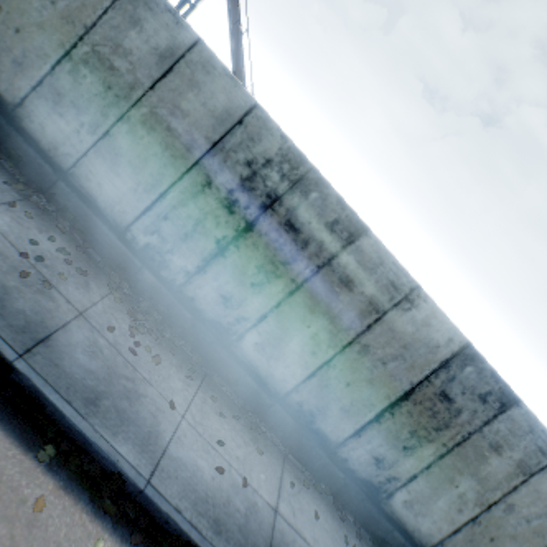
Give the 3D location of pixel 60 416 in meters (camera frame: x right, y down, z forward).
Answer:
(-2.21, 1.47, 5.80)

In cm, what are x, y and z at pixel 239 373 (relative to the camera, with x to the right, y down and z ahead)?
(-52, 158, 870)

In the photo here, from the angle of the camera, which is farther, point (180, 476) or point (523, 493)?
point (523, 493)

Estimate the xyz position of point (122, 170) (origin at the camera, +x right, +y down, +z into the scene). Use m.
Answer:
(-2.27, -1.59, 8.10)

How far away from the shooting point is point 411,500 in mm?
8981

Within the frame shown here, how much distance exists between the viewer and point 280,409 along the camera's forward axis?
8780mm

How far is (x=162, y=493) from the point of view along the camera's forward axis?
6.08m

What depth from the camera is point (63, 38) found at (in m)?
7.69

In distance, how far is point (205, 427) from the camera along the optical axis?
7570 mm

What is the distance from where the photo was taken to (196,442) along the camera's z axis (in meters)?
7.20

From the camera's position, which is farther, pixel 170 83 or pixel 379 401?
pixel 379 401

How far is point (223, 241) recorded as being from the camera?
8.20 m

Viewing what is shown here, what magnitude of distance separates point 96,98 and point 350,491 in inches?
294

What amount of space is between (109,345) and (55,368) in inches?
42.8

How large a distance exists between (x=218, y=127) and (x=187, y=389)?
3858 millimetres

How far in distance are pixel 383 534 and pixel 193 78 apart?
803 centimetres

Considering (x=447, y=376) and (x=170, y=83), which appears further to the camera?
(x=447, y=376)

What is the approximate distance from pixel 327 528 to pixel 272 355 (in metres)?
2.72

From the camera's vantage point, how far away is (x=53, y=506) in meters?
5.19

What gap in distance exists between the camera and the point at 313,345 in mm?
8469

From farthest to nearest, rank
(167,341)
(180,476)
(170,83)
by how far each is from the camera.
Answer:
(167,341)
(170,83)
(180,476)

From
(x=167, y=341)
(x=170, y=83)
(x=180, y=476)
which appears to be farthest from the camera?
(x=167, y=341)

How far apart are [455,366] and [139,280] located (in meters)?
5.18
